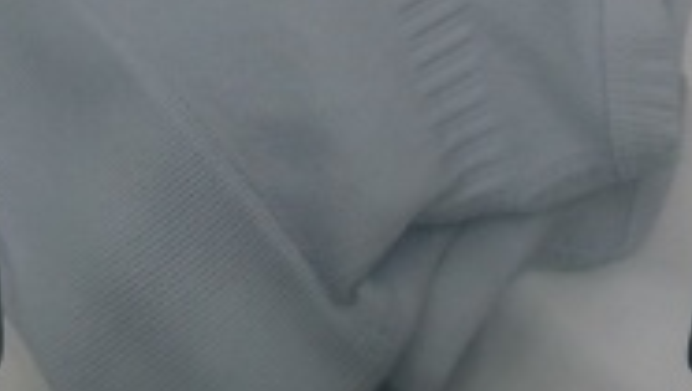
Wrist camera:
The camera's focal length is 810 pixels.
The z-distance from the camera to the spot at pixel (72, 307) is 6 inches.
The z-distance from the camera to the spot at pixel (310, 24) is 7 inches.
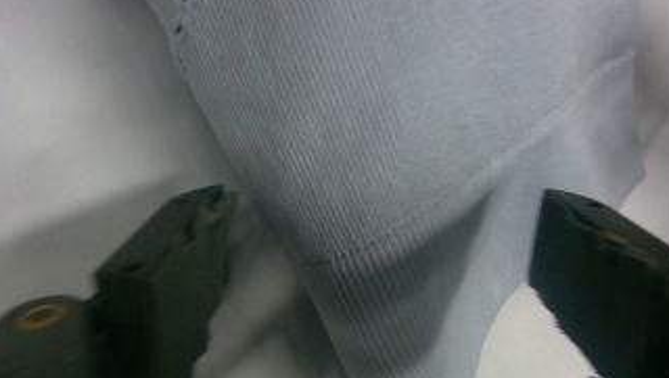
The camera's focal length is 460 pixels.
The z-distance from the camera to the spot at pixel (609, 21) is 5 inches.
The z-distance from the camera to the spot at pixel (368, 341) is 3 inches.
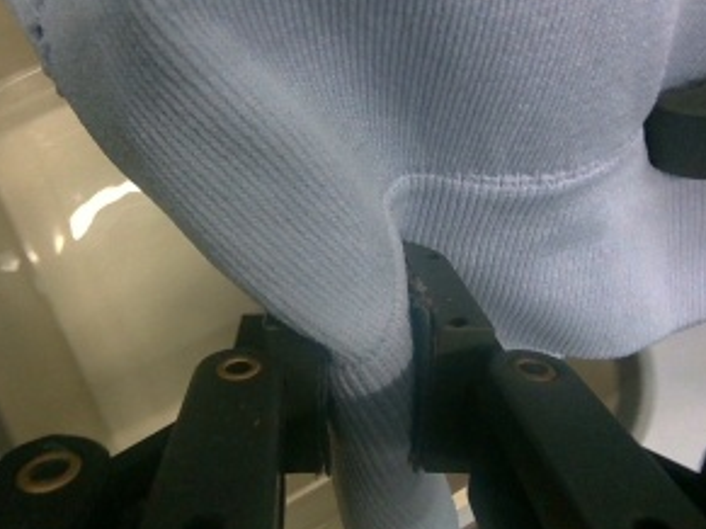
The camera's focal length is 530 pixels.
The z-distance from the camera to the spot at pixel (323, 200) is 3 inches.
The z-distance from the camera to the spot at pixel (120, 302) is 9 inches.
